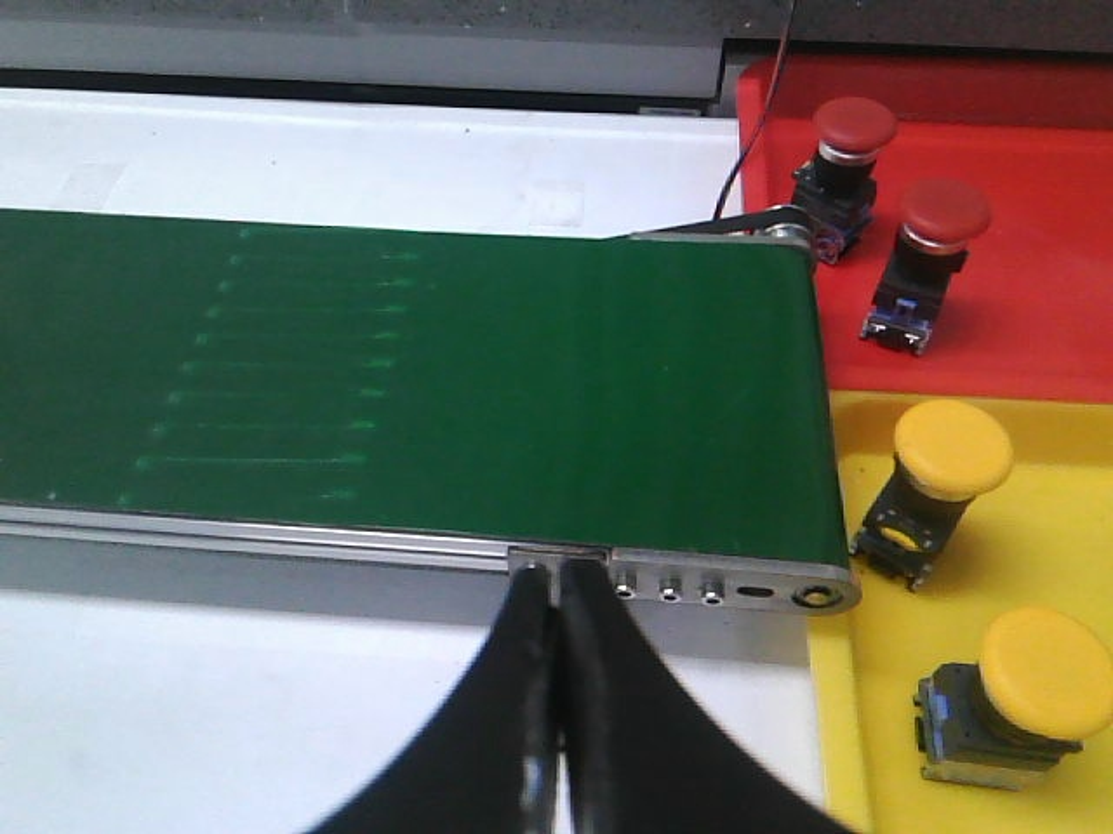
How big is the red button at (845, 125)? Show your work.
True size ~ 3.5 cm
Edge pixels: (816, 125), (896, 125)
Size in the image = 896 - 816 = 80 px
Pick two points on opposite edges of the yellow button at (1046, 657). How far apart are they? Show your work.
True size ~ 3.6 cm
Edge pixels: (1046, 608), (1046, 735)
Size in the image = 735 - 608 = 127 px
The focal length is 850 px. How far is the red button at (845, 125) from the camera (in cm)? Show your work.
Depth = focal length * true size / size in the image = 850 * 3.5 / 80 = 37.2 cm
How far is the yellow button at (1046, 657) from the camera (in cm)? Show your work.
Depth = focal length * true size / size in the image = 850 * 3.6 / 127 = 24.1 cm
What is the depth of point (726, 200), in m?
0.45
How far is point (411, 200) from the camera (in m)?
0.50
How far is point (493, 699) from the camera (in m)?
0.08
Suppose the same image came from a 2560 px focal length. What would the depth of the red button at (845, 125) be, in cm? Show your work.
Depth = focal length * true size / size in the image = 2560 * 3.5 / 80 = 112.0 cm
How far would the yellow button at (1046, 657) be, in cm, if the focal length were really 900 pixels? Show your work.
Depth = focal length * true size / size in the image = 900 * 3.6 / 127 = 25.5 cm
